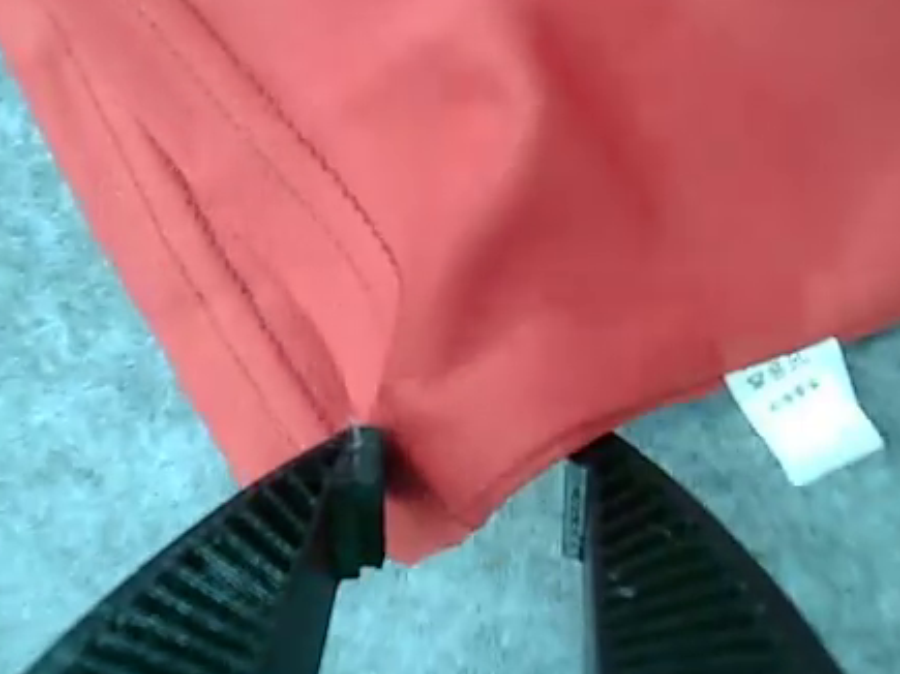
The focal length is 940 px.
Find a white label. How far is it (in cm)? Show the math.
Position in the image: (803, 406)
Endpoints: (758, 434), (853, 389)
Size in the image = sqrt((853 - 758)**2 + (434 - 389)**2) = 105 px
Actual size ~ 1.5 cm
Depth = focal length * actual size / size in the image = 940 * 1.5 / 105 = 13.4 cm
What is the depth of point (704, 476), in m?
0.149
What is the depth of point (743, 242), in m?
0.134
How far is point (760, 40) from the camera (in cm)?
12.9
